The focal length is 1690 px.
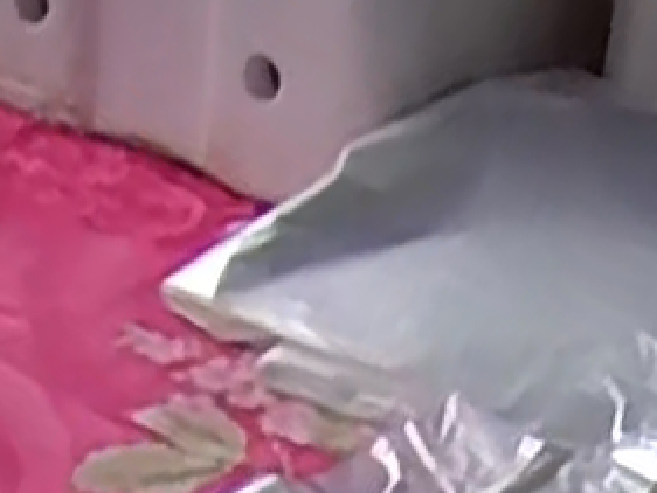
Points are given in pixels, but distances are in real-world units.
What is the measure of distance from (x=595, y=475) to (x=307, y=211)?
0.188m

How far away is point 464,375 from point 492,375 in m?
0.013

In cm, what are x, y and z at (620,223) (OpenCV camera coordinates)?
(13.2, -1.1, 76.8)

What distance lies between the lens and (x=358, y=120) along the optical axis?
857mm

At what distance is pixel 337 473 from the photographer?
2.030 ft

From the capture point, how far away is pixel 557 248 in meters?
0.749

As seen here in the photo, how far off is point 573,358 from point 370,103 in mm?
234

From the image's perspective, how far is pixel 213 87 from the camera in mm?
833

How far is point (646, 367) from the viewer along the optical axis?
2.144 ft

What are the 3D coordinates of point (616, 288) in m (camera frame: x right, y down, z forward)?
(0.124, 0.018, 0.731)

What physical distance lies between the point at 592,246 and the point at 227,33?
0.207 metres

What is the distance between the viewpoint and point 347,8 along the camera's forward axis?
2.746 ft

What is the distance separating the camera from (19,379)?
66.8 cm

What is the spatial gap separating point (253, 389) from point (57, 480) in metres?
0.101

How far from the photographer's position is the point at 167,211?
2.714ft

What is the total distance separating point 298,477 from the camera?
2.046 feet

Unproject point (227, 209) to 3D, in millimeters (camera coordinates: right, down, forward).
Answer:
(-50, -19, 834)

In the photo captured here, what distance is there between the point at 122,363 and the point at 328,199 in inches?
4.75
